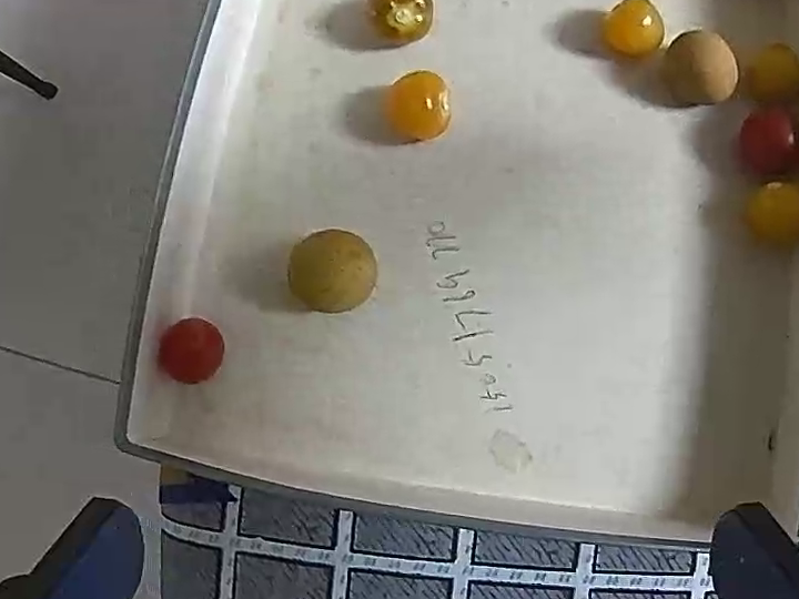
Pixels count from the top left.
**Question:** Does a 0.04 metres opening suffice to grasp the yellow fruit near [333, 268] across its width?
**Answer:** yes

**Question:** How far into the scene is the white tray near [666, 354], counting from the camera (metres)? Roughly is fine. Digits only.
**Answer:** 0.21

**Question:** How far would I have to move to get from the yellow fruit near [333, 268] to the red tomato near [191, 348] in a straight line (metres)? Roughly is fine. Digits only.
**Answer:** 0.05

